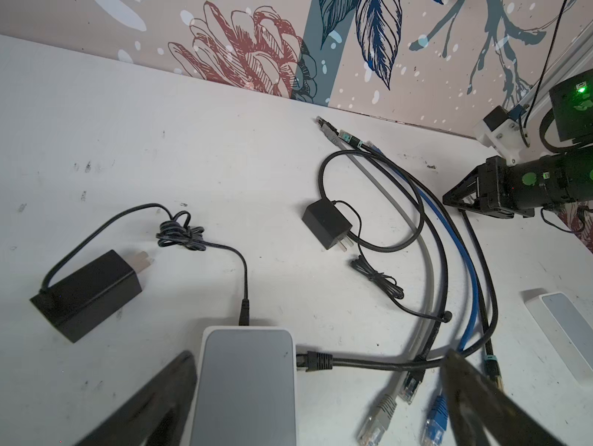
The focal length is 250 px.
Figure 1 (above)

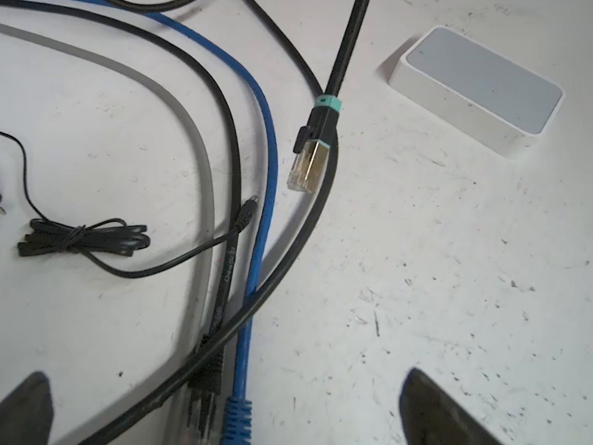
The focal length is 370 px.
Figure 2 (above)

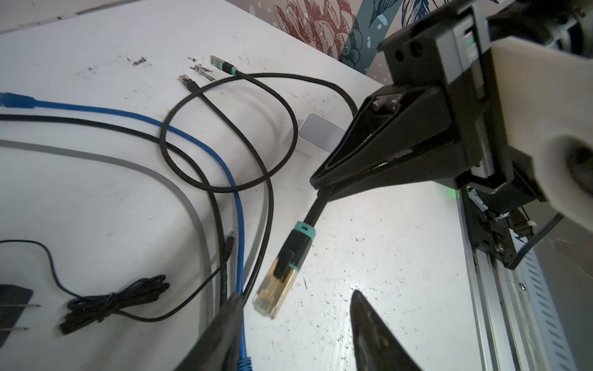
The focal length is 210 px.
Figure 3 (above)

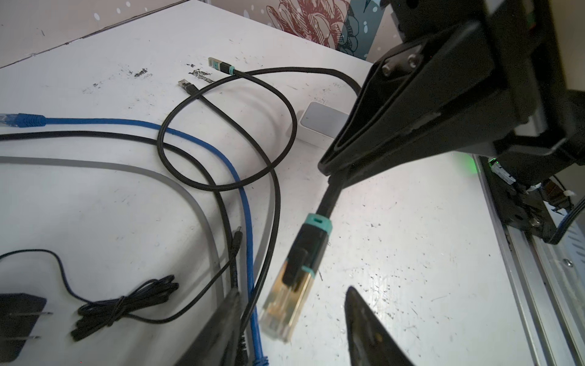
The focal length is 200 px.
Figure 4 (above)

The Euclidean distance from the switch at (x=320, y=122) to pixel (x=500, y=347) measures 29.3 centimeters.
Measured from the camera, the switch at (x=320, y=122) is 30.2 centimeters away.
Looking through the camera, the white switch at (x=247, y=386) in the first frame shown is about 17.8 centimeters away.
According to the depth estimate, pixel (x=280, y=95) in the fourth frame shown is 34.4 centimeters from the camera.
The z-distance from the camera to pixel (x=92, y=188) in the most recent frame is 21.2 centimeters.
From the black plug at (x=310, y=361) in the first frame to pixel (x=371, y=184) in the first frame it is 27.7 centimeters.
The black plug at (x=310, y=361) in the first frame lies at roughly 20.5 centimeters from the camera.
